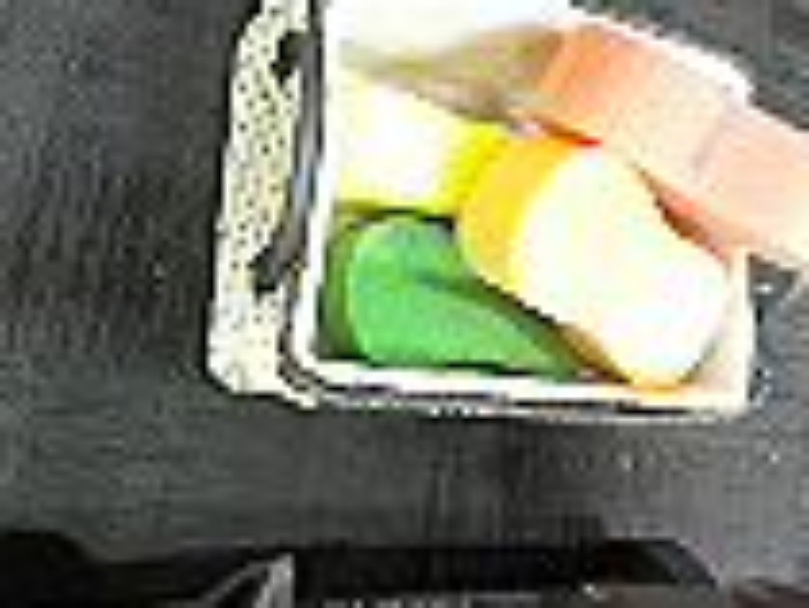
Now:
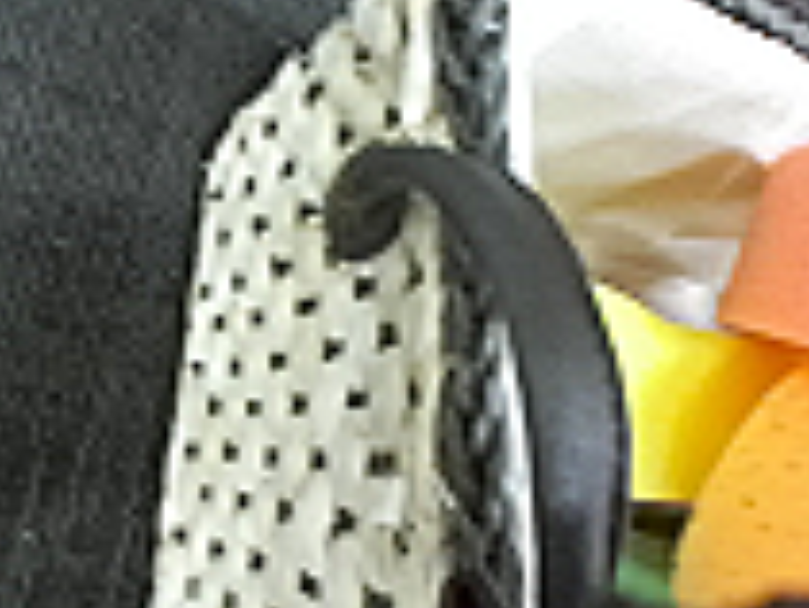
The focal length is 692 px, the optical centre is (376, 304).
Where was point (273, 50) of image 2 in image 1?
out of view
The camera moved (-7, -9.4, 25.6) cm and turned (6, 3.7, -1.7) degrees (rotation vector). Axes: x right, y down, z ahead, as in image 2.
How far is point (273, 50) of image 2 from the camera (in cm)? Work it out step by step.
Same point in image 1: out of view, so can't triangulate
Depth by eye ≈ 32.0 cm
